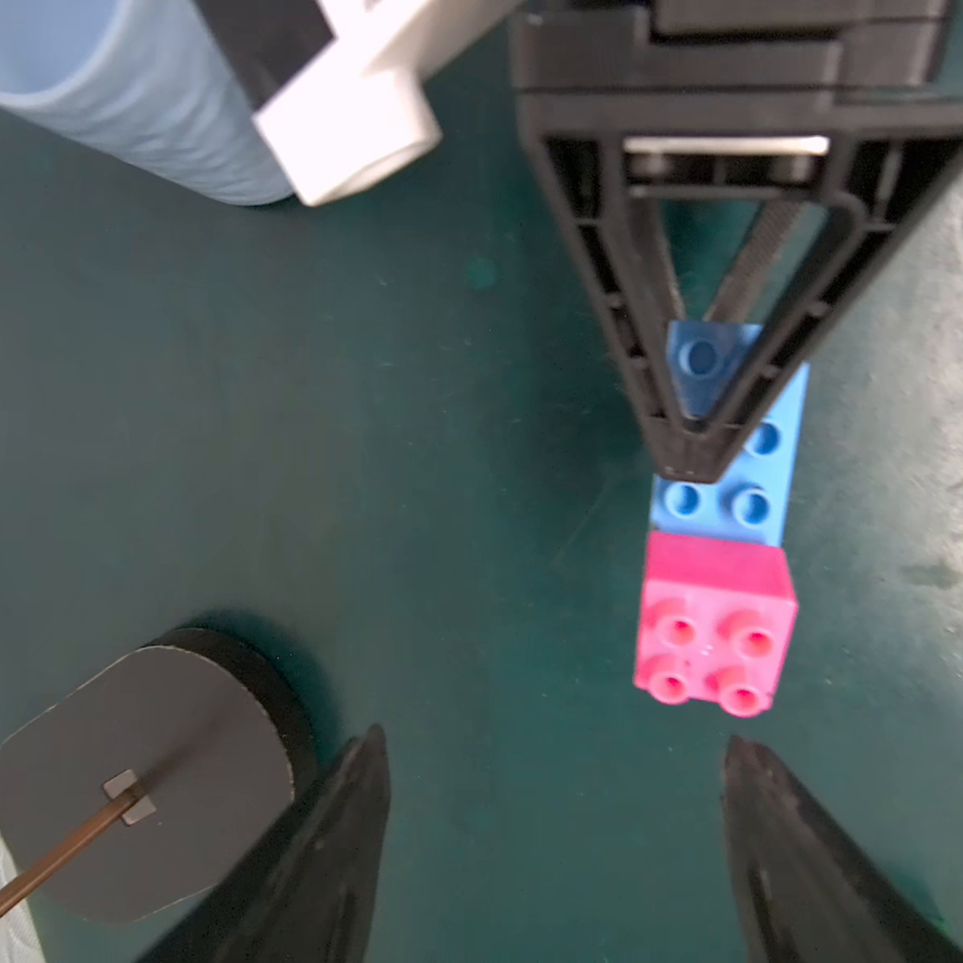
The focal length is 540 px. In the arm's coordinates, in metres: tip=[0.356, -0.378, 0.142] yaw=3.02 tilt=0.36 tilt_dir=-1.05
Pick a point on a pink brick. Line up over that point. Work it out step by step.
Pink brick: pixel (713, 644)
Where the gripper would land: (629, 541)
Offset right in the picture ≈ 0.027 m
Offset up in the picture ≈ 0.010 m, after correcting for the viewing angle (in raw pixels, the point is below the landing spot)
Picture right, in the arm's axes = (cos(yaw), sin(yaw)) = (cos(3.02), sin(3.02)) = (-0.993, 0.121)
Picture up, in the arm's axes = (-sin(yaw), cos(yaw)) = (-0.121, -0.993)
Move = offset right × picture right + offset up × picture up = 0.027 × (-0.993, 0.121) + 0.010 × (-0.121, -0.993) = (-0.028, -0.007) m
Target = tip + move = (0.356, -0.378) + (-0.028, -0.007) = (0.328, -0.385) m
Length of the move = √((-0.028)² + (-0.007)²) = 0.029 m
Already lined up (within 0.02 m)? 0.029 ≥ 0.02, so no
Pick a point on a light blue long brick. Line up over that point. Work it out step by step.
Light blue long brick: pixel (721, 499)
Where the gripper would land: (629, 541)
Offset right in the picture ≈ 0.029 m
Offset up in the picture ≈ 0.036 m
Picture right, in the arm's axes = (cos(yaw), sin(yaw)) = (cos(3.02), sin(3.02)) = (-0.993, 0.121)
Picture up, in the arm's axes = (-sin(yaw), cos(yaw)) = (-0.121, -0.993)
Move = offset right × picture right + offset up × picture up = 0.029 × (-0.993, 0.121) + 0.036 × (-0.121, -0.993) = (-0.033, -0.032) m
Target = tip + move = (0.356, -0.378) + (-0.033, -0.032) = (0.323, -0.410) m
Length of the move = √((-0.033)² + (-0.032)²) = 0.046 m
Already lined up (within 0.02 m)? 0.046 ≥ 0.02, so no
